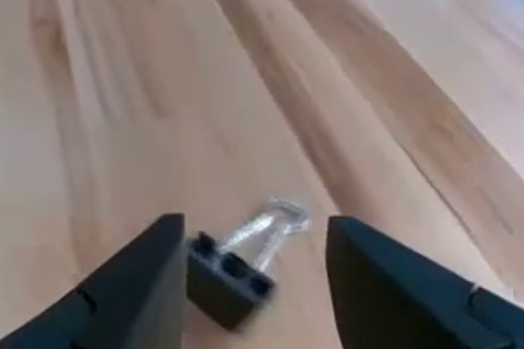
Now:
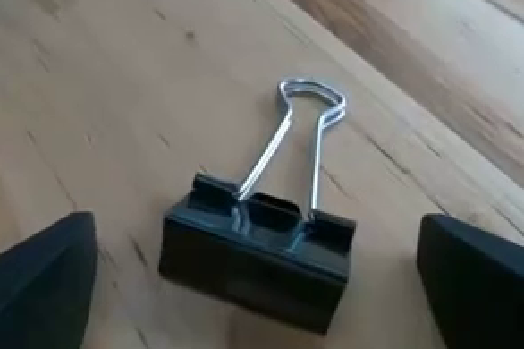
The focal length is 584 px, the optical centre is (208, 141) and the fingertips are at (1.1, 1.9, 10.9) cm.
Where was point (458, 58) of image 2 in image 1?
[398, 219]
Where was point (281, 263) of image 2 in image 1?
[232, 292]
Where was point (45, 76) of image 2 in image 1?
[143, 157]
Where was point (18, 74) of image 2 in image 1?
[128, 149]
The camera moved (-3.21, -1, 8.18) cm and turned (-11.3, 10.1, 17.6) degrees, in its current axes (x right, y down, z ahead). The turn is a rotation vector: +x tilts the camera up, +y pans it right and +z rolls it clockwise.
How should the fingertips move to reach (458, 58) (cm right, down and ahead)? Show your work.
Match in image 1: (398, 219)
Lens distortion: small
Without the rotation = (398, 219) rotated by (11.3, -10.1, -17.6) degrees = (287, 61)
Parallax in x = 287 - 458 = -171 px
Pixels from centre = 287 - 208 = 79 px
Depth = (focal length * move right - pixels from centre * move ahead) / parallax = (584 * (-3.21) - 79 * 8.18) / (-171) = (-1874.64 - 646.22) / (-171) = -2520.86 / (-171) = 14.7 cm
Right of the camera = (x - centre x) * depth / focal length = (458 - 208) * 14.7 / 584 = 6.3 cm
Down from the camera = (y - centre y) * depth / focal length = (58 - 141) * 14.7 / 584 = -2.1 cm
From the fingertips = (right, down, depth) - fingertips = (6.3, -2.1, 14.7) - (1.1, 1.9, 10.9) = (5.2, -4.0, 3.8) cm
If I closed now, would that point be between the fingertips? no
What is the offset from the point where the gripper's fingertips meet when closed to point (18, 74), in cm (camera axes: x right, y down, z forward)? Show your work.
Match in image 1: (128, 149)
Lens distortion: small, but the point shifts too little to triangulate reliably
Depth by eye: about 13.8 cm
Right of the camera = (x - centre x) * depth / focal length = (18 - 208) * 13.8 / 584 = -4.5 cm
Down from the camera = (y - centre y) * depth / focal length = (74 - 141) * 13.8 / 584 = -1.6 cm
From the fingertips = (right, down, depth) - fingertips = (-4.5, -1.6, 13.8) - (1.1, 1.9, 10.9) = (-5.6, -3.5, 2.9) cm
If I closed now, would that point be between the fingertips? no
